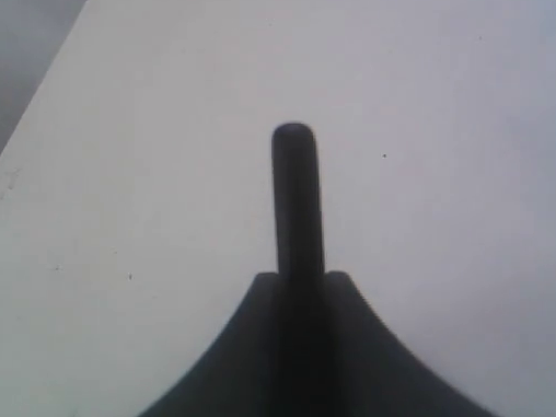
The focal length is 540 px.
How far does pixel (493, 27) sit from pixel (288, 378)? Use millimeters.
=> Approx. 146 mm.
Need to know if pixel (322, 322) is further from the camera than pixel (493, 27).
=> No.
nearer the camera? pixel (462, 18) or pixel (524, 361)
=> Pixel (524, 361).
